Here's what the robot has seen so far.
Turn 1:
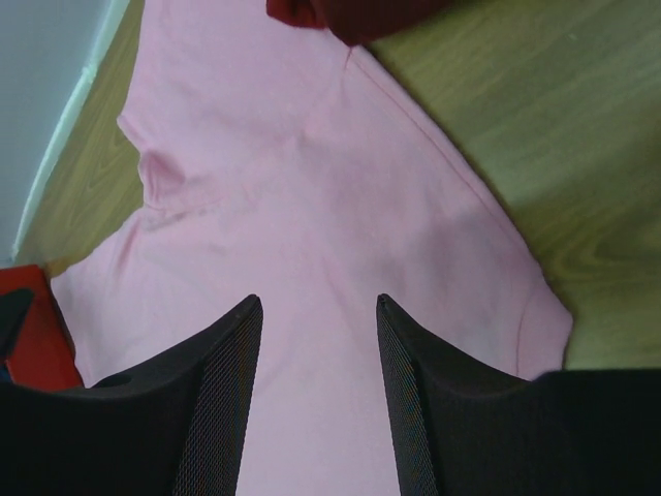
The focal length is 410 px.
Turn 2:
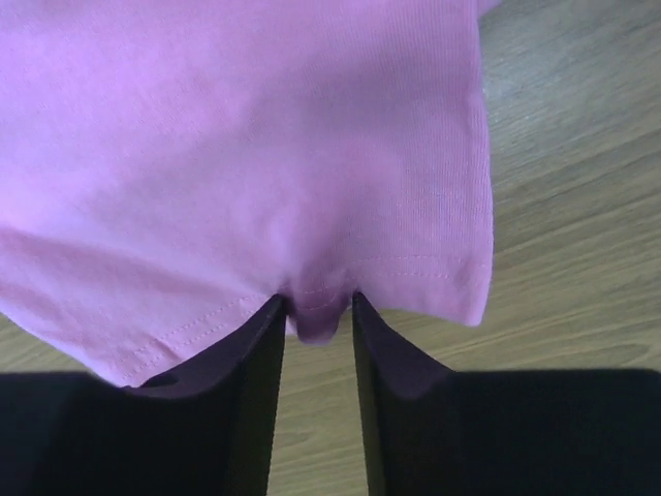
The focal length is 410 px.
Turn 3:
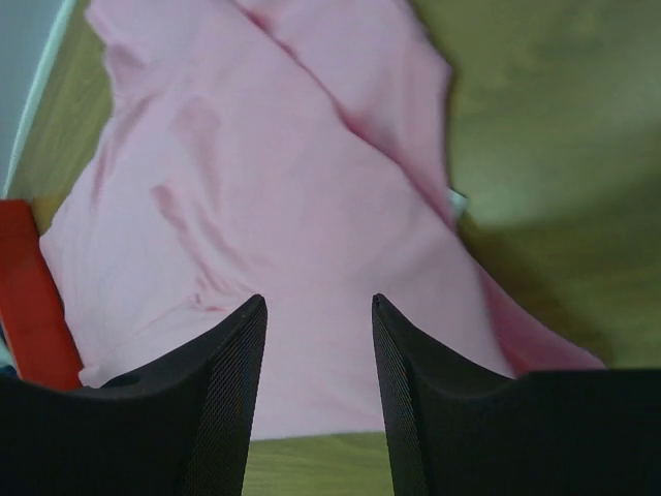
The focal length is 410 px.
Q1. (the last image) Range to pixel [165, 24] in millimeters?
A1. 293

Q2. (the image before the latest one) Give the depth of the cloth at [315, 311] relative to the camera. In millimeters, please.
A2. 150

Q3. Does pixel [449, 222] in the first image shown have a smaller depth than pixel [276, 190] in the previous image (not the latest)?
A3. No.

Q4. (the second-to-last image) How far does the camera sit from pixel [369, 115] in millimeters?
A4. 111

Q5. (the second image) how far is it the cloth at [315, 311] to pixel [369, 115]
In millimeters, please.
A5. 73

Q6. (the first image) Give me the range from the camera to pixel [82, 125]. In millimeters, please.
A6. 427

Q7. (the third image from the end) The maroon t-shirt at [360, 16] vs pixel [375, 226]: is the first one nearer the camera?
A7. Yes.

